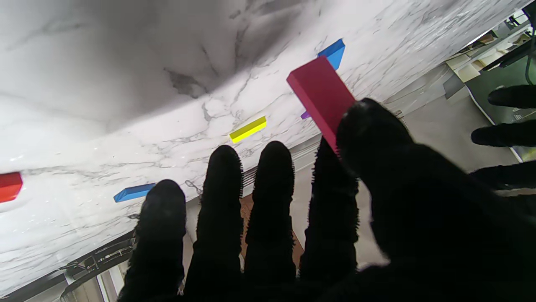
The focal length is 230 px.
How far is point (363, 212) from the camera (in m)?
0.725
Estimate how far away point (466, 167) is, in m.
0.877
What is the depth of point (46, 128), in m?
0.099
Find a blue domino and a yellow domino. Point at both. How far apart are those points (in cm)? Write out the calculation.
Blue domino: at (135, 192), depth ~ 24.2 cm
Yellow domino: at (257, 125), depth ~ 25.3 cm
Difference across the image ~ 14.9 cm
Depth difference = 25.3 - 24.2 = 1.1 cm
Straight-line distance = sqrt(difference across the image**2 + depth difference**2) = sqrt(14.9**2 + 1.1**2) = 14.9 cm
